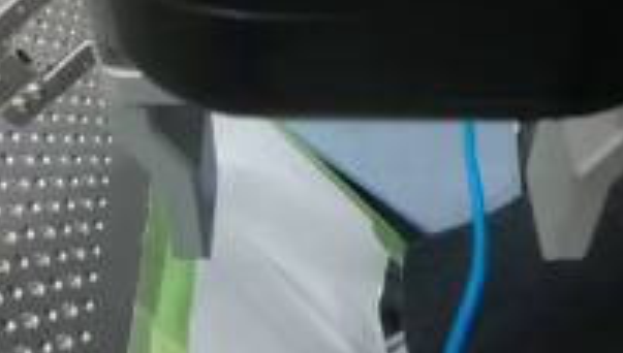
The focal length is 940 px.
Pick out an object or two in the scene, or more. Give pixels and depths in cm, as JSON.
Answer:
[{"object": "slim clip-topped metal post", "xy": [10, 66], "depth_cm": 29.0}]

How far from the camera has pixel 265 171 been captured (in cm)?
74.9

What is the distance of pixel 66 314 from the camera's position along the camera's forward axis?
0.44m

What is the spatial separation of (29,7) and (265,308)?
373mm

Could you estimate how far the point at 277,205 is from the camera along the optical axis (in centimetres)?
73.3

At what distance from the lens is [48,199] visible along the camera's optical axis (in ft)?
1.58

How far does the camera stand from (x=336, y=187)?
87.8cm

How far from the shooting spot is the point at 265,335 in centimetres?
59.9

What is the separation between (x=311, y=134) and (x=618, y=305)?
0.32 m

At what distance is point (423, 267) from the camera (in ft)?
2.99

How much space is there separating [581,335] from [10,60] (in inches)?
23.04

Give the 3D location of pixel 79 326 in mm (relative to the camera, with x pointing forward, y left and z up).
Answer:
(441, 109, -71)

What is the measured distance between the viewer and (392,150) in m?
0.98

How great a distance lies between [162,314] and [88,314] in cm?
6.0

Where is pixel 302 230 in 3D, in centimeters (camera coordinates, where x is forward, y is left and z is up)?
(75.1, 0.7, -4.3)
